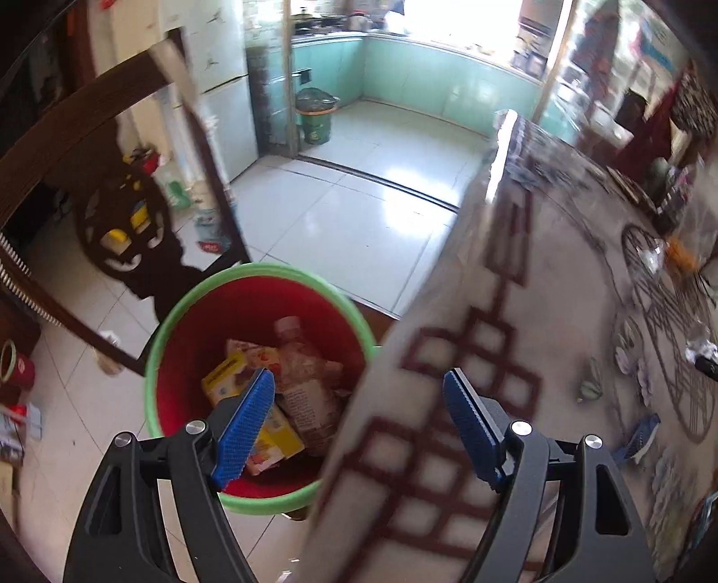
**Please report the distance between the lens and the spot at (420, 386).**
162 mm

**Determine whether the spot at (194, 349) is located at a distance greater than 500 mm from the camera. (Y/N)**
N

**What's the depth of the spot at (540, 251) in this frame?**
232 mm

